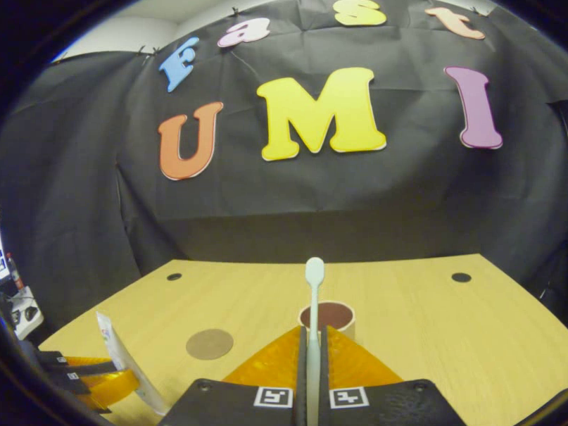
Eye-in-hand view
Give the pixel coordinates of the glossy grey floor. no glossy grey floor in this image
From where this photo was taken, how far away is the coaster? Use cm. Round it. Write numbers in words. thirty-three centimetres
